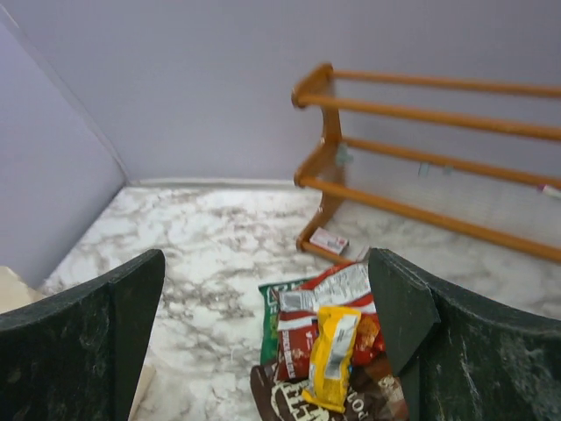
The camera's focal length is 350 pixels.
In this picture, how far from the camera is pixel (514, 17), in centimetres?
Pixel (514, 17) sits about 49.6 cm away.
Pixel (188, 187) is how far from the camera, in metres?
0.942 m or so.
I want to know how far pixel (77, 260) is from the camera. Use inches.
Maybe 32.9 in.
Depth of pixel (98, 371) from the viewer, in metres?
The depth is 0.093 m.
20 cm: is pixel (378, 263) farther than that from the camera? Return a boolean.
false
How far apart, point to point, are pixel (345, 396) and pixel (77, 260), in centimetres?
About 72.6 cm.
